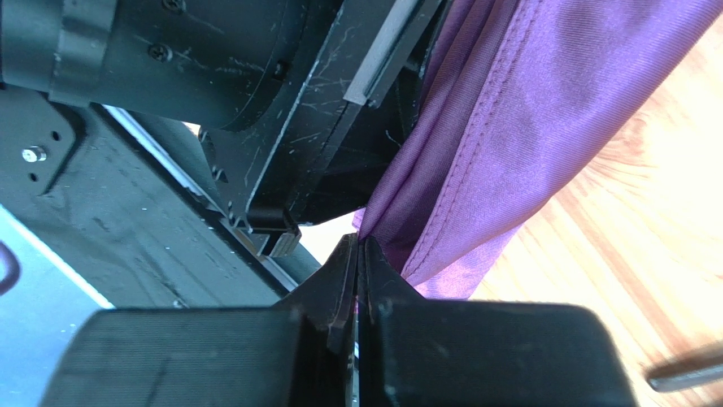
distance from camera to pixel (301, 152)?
Roughly 8.7 cm from the viewpoint.
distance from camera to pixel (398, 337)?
Roughly 3.3 cm from the viewpoint.
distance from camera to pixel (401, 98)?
Roughly 12.2 cm from the viewpoint.
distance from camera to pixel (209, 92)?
Roughly 8.0 cm from the viewpoint.
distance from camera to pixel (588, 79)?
Roughly 13.5 cm from the viewpoint.
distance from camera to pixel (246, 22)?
Roughly 7.3 cm from the viewpoint.
